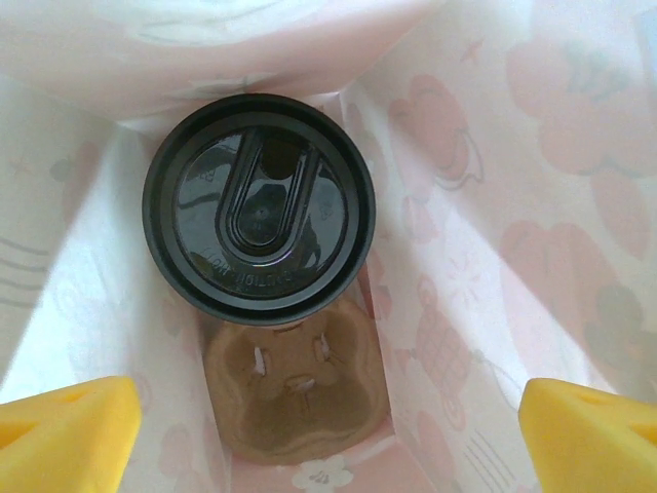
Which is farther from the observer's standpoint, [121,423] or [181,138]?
[181,138]

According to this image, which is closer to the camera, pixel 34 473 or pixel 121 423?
pixel 34 473

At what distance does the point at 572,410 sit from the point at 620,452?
0.012 meters

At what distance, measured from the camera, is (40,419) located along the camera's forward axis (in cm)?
7.0

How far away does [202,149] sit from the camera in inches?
5.88

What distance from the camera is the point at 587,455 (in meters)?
0.071

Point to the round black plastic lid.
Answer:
(259, 205)

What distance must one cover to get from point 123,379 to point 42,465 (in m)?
0.025

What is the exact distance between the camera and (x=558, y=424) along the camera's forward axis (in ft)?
0.262

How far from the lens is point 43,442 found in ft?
0.211

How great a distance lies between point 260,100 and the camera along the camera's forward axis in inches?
5.83

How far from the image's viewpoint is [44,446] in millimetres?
64

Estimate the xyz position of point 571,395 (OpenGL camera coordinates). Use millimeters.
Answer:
(49, -29, -79)

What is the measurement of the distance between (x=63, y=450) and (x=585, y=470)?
0.303 feet

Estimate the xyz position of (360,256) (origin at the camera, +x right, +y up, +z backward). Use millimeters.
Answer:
(15, -3, -160)

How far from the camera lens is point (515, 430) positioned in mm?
138
